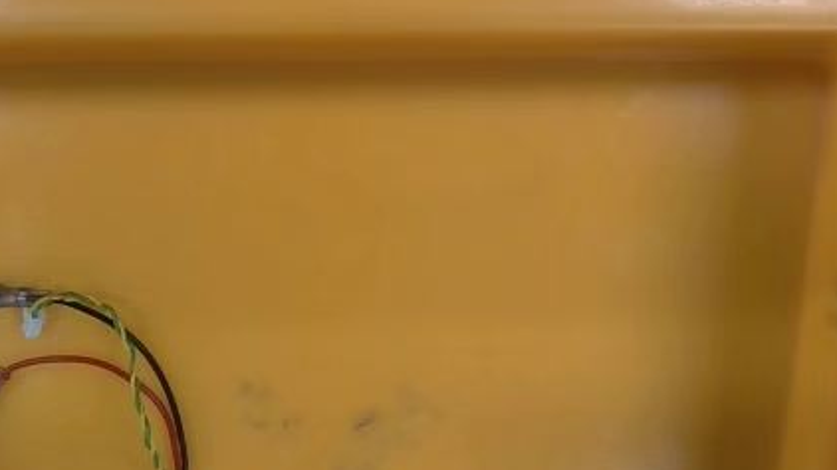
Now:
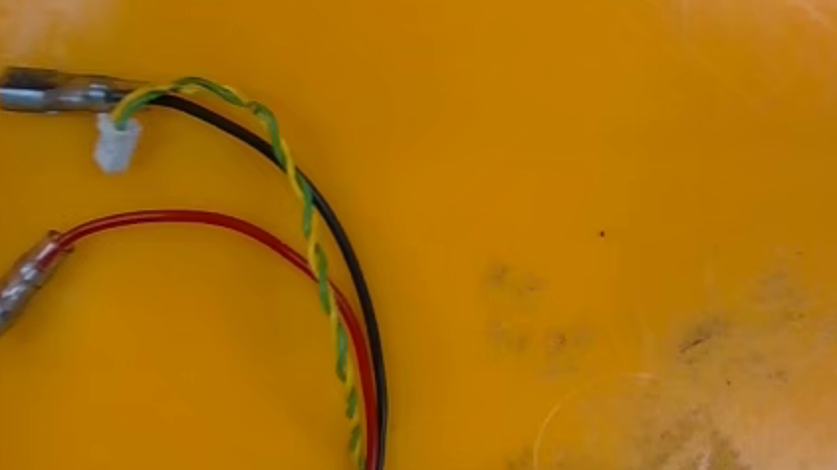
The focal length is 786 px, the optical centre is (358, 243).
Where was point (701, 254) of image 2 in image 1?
[359, 376]
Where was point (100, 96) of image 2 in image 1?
[23, 299]
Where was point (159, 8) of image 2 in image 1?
[55, 253]
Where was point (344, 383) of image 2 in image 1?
[162, 449]
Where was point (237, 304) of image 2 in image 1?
[101, 406]
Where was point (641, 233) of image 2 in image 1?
[324, 365]
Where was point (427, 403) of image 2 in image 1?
[212, 460]
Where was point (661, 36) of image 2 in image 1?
[325, 264]
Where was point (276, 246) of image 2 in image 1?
[122, 375]
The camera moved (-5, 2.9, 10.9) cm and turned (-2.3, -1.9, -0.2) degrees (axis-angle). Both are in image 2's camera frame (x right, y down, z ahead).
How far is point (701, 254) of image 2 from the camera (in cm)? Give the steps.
Same point in image 1: (359, 376)
Lens distortion: small
Corrected for the turn = (359, 376) rotated by (2.3, 1.9, 0.2) degrees = (385, 344)
Shift in x = 385 - 701 = -316 px
Pixels from centre = 385 - 358 = 27 px
Depth = (focal length * move right - pixels from centre * move ahead) / shift = (786 * (-5) - 27 * 10.9) / (-316) = (-3930 - 294.3) / (-316) = -4224.3 / (-316) = 13.4 cm
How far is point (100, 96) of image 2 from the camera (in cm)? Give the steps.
Same point in image 1: (23, 299)
Lens distortion: small
Corrected for the turn = (23, 299) rotated by (2.3, 1.9, 0.2) degrees = (54, 266)
Shift in y = 266 - 96 = 170 px
Pixels from centre = 266 - 243 = 23 px
Depth = (focal length * move down - pixels from centre * move ahead) / shift = (786 * 2.9 - 23 * 10.9) / 170 = (2279.4 - 250.7) / 170 = 2028.7 / 170 = 11.9 cm
